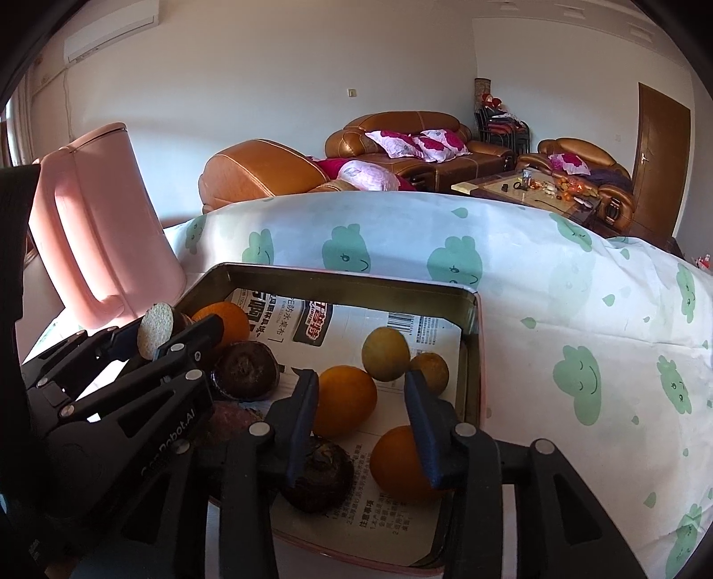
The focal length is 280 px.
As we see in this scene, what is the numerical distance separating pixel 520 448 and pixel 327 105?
2.789m

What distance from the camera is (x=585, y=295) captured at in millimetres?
172

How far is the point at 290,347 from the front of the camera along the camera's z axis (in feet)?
0.619

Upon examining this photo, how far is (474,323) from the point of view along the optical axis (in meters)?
0.148

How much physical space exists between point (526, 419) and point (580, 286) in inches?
4.92

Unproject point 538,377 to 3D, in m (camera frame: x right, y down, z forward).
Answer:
(0.120, 0.048, 0.151)

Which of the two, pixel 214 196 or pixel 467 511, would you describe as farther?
pixel 214 196

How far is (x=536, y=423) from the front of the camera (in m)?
0.128

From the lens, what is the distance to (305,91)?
72.89 inches

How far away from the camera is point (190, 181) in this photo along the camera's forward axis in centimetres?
170.6

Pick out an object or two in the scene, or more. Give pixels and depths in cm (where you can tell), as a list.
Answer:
- metal tray (473,356)
- cloud-print tablecloth (579,311): 17.7 cm

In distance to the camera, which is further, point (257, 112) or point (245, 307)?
point (257, 112)

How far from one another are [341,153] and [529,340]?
2422 millimetres

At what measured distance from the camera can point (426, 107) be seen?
104.75 inches

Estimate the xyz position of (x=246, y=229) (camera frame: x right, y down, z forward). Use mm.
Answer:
(-119, -81, 262)

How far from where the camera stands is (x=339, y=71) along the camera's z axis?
1893 mm

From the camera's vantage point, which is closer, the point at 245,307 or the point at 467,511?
the point at 467,511

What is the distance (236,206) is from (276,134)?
7.279 ft
